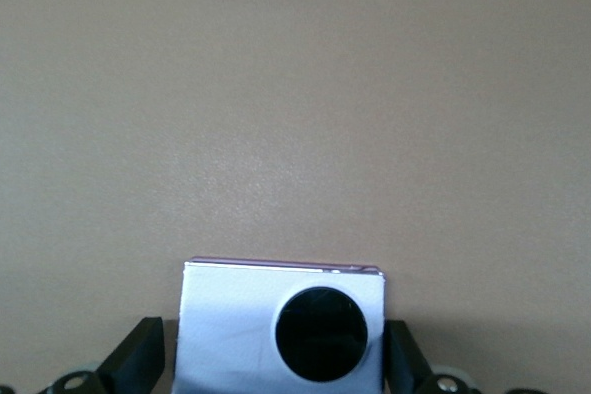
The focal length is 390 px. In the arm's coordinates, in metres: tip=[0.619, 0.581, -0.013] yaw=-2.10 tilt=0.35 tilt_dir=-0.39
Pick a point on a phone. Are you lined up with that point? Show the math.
Phone: at (241, 329)
Spot straight below the gripper: (277, 330)
Gap right in the picture ≈ -0.011 m
Gap up in the picture ≈ 0.003 m
Picture right, in the arm's axes = (cos(yaw), sin(yaw)) = (cos(-2.10), sin(-2.10)) = (-0.505, -0.863)
Picture up, in the arm's axes = (-sin(yaw), cos(yaw)) = (0.863, -0.505)
Move = gap right * picture right + gap up * picture up = -0.011 * (-0.505, -0.863) + 0.003 * (0.863, -0.505) = (0.008, 0.008) m
Target = tip + move = (0.619, 0.581) + (0.008, 0.008) = (0.627, 0.589) m
Distance to move = sqrt(0.008^2 + 0.008^2) = 0.011 m
Lined up (within 0.02 m)? 0.011 < 0.02, so yes
